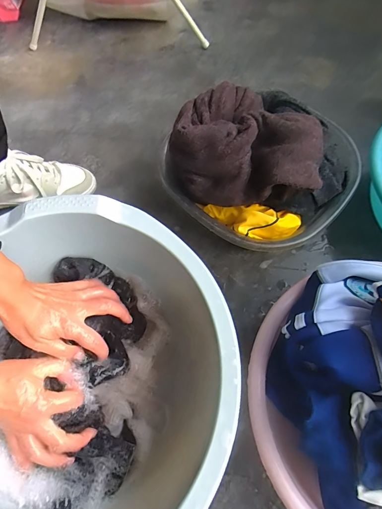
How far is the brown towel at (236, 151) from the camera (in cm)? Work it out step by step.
Opposite edges: (168, 143), (323, 143)
Real span ≈ 23.2 cm
Apparent span = 323 − 168 = 155 px
Focal length ≈ 300 px
Distance from the camera = focal length × real span ÷ apparent span = 300 × 23.2 ÷ 155 = 44.9 cm
